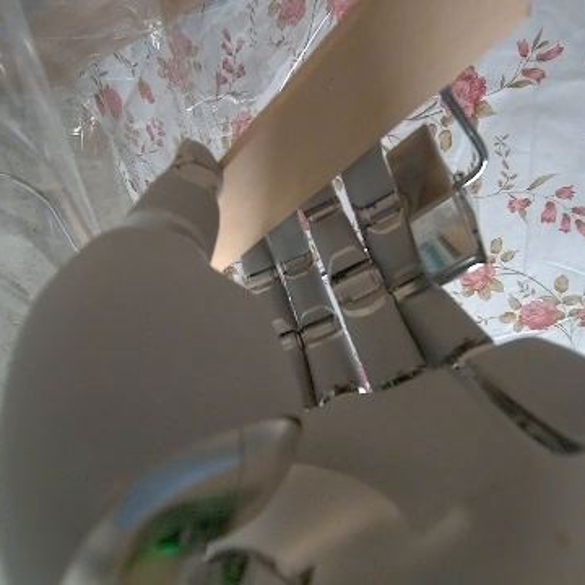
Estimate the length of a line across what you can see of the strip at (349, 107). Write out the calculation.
True span ≈ 3.1 cm
Edges: (308, 57), (377, 141)
Span in the image = √((377 − 308)² + (141 − 57)²) = 109 px
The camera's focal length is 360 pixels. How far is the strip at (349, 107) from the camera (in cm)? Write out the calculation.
Depth = focal length × true span ÷ span in the image = 360 × 3.1 ÷ 109 = 10.2 cm
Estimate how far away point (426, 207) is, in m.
0.12
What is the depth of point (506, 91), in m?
0.45
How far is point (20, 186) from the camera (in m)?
0.90
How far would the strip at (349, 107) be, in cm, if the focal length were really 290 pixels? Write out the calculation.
Depth = focal length × true span ÷ span in the image = 290 × 3.1 ÷ 109 = 8.2 cm
